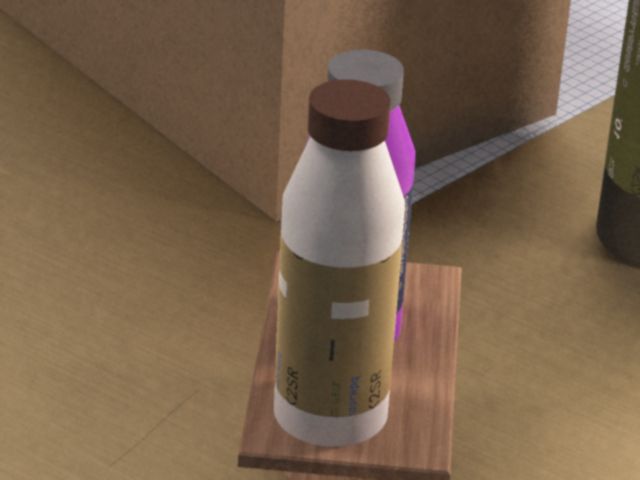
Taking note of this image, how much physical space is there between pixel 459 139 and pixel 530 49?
0.208 ft

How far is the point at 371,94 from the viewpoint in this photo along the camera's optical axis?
0.741 metres

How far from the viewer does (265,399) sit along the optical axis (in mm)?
822

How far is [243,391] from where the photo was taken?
0.932m

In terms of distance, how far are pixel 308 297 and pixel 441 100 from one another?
1.132ft

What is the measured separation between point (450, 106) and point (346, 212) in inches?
14.30

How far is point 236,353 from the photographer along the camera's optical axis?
0.956 m

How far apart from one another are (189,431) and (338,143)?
223 mm

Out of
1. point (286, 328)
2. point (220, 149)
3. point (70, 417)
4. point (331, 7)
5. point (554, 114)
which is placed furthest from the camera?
point (554, 114)

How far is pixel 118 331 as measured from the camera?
0.966 metres

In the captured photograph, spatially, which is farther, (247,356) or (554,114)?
(554,114)

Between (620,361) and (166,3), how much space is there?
12.18 inches

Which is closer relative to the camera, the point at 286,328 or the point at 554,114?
the point at 286,328

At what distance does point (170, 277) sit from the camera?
1005 millimetres

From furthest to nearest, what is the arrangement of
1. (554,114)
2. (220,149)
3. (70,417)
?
(554,114) → (220,149) → (70,417)

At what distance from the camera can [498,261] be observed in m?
1.030

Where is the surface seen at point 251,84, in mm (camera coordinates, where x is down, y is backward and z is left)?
(-79, -1027, 35)

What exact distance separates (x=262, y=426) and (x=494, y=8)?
1.163 feet

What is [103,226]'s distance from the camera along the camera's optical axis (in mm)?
1040

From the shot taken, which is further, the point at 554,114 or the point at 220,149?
the point at 554,114

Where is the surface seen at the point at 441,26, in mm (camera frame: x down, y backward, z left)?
(-112, -1058, -64)

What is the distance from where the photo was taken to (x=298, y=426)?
2.622 ft

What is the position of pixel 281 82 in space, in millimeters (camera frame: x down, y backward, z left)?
(-78, -1004, 19)
